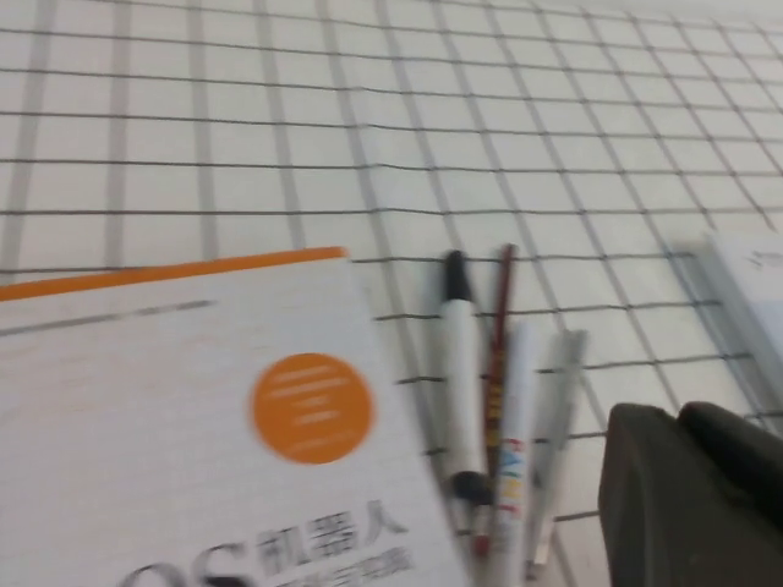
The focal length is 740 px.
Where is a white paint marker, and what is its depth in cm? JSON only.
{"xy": [512, 494], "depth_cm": 32.6}
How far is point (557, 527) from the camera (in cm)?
33.7
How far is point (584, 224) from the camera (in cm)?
47.5
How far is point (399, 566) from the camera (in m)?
0.264
